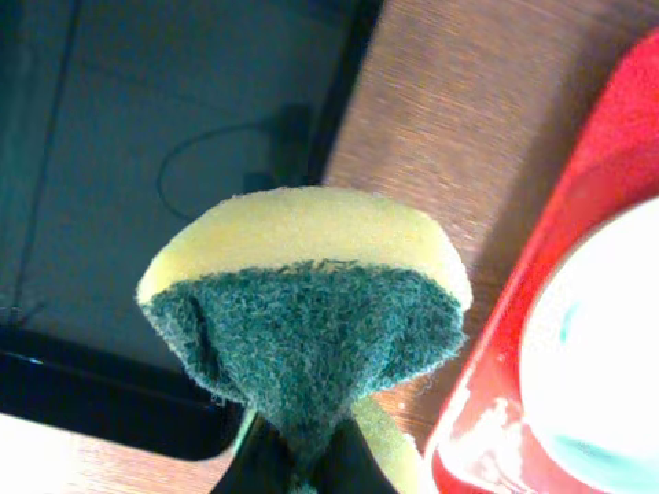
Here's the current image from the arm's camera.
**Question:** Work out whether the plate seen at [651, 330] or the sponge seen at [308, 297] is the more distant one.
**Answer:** The plate.

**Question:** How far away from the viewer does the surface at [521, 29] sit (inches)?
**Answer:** ~8.7 in.

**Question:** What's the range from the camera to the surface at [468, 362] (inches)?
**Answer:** ~10.4 in.

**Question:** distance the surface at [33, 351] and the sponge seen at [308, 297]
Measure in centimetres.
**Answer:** ~24.4 cm.

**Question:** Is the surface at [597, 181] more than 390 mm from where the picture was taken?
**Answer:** No.

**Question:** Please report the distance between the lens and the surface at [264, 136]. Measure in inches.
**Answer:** ~8.7 in.

